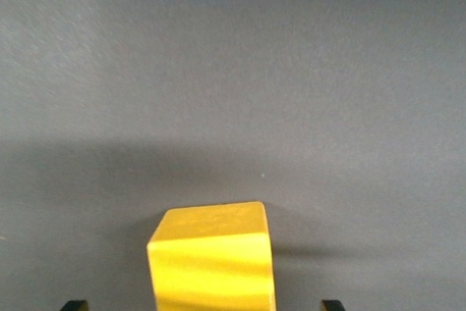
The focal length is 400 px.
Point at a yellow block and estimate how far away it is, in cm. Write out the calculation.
Position in the image: (210, 252)
Edges: (153, 282), (272, 271)
Size in the image = √((272 - 153)² + (282 - 271)²) = 120 px
Physical size ≈ 4.7 cm
Distance from the camera = focal length · physical size / size in the image = 400 · 4.7 / 120 = 15.7 cm
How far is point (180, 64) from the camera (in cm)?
18.6
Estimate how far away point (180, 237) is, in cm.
15.9
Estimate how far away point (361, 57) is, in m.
0.183
